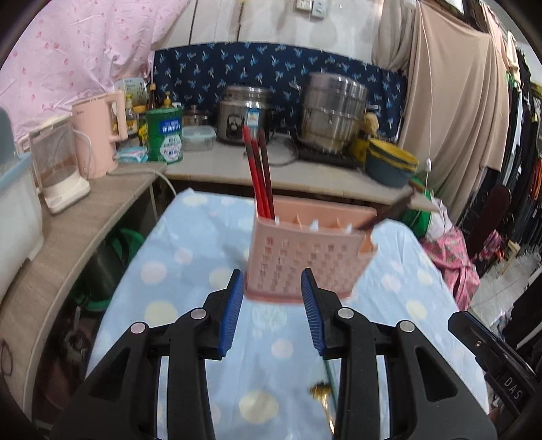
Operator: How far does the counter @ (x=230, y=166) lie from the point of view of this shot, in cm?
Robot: ~65.9 cm
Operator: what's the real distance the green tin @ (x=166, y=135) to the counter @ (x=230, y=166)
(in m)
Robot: ~0.237 m
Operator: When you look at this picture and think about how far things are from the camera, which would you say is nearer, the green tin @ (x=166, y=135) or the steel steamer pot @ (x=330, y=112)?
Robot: The green tin
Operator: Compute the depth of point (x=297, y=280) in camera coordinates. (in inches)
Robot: ~10.9 in
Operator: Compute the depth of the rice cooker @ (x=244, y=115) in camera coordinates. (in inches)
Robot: ~29.6 in
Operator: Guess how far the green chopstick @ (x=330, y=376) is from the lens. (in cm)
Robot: ~21.1 cm
